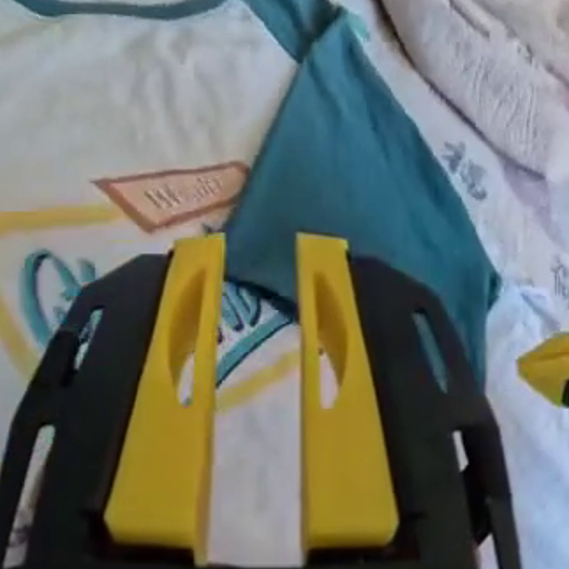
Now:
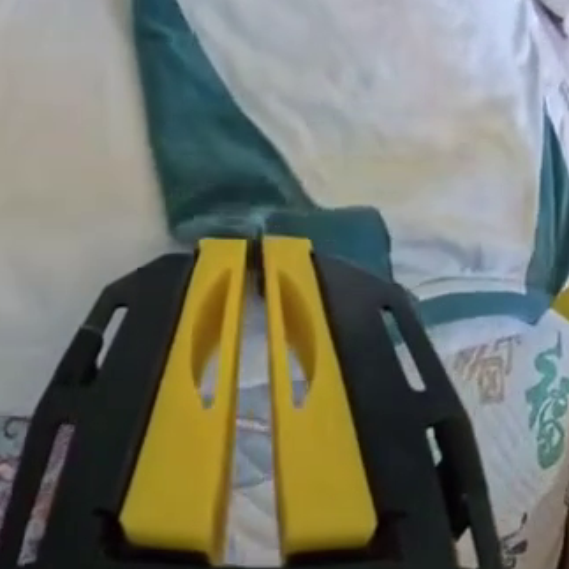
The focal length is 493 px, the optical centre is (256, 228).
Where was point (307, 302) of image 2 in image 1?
moved
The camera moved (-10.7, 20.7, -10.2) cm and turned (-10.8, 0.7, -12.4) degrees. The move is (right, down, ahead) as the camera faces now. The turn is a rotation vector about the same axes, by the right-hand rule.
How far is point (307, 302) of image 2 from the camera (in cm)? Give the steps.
In image 1: it moved, so can't triangulate
Estimated depth ~ 9.9 cm
